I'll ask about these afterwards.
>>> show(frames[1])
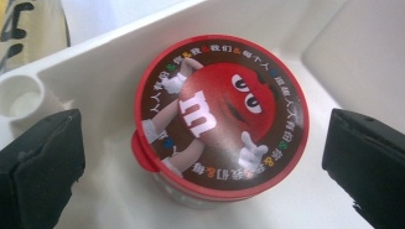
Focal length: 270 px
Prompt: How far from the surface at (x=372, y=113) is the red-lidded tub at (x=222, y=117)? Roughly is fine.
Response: roughly 134 millimeters

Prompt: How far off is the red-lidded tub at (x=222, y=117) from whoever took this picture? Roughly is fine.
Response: roughly 95 millimeters

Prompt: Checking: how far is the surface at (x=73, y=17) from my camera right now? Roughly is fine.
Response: roughly 193 millimeters

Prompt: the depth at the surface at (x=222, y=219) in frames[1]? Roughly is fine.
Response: roughly 155 millimeters

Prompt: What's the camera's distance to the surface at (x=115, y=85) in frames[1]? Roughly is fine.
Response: roughly 119 millimeters

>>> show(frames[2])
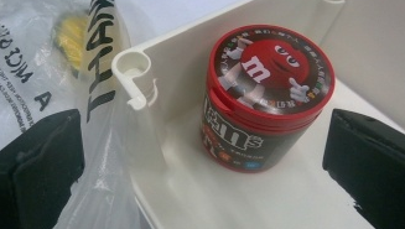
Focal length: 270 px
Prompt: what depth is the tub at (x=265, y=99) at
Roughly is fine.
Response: roughly 129 millimeters

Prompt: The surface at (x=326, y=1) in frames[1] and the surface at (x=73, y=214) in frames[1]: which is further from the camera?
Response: the surface at (x=326, y=1) in frames[1]

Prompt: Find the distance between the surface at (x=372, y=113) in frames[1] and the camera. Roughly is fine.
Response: roughly 182 millimeters

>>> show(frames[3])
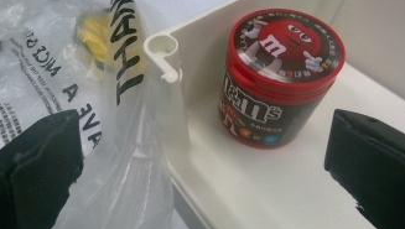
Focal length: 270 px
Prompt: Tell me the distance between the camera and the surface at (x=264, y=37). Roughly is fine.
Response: roughly 155 millimeters

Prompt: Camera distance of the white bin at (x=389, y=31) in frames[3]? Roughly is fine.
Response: roughly 219 millimeters

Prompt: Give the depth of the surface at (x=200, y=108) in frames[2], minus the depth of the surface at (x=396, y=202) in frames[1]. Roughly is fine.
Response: 137 millimeters

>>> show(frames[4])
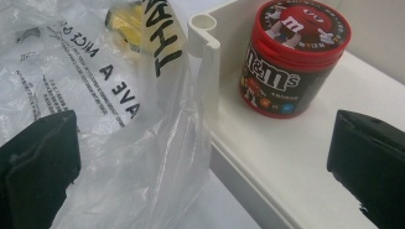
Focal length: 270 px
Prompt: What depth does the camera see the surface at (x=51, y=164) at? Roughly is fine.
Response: roughly 64 millimeters

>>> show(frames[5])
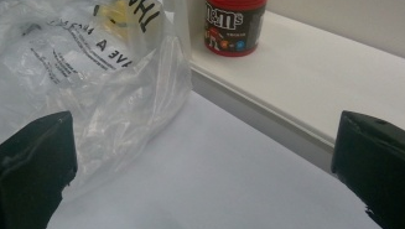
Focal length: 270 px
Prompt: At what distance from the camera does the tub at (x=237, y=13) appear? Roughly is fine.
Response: roughly 268 millimeters

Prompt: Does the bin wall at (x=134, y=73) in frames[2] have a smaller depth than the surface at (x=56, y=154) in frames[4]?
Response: no

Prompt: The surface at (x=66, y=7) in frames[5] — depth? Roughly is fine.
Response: roughly 366 millimeters

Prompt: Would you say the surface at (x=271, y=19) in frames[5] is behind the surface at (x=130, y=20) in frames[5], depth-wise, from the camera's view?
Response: yes

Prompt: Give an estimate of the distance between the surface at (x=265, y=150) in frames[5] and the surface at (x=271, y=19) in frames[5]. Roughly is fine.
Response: roughly 221 millimeters

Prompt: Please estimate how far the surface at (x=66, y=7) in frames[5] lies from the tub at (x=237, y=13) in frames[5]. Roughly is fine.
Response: roughly 256 millimeters

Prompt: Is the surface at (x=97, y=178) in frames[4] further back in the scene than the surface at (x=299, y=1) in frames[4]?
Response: no

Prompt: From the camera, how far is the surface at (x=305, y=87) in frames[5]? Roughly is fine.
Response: roughly 281 millimeters

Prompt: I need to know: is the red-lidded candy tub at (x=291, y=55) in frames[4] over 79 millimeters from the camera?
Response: yes

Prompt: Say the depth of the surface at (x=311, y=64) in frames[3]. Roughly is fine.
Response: roughly 145 millimeters

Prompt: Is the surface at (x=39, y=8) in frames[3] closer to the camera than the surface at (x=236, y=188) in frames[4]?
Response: no

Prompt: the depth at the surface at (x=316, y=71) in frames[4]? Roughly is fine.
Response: roughly 186 millimeters

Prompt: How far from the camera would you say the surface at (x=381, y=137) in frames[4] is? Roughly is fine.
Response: roughly 78 millimeters

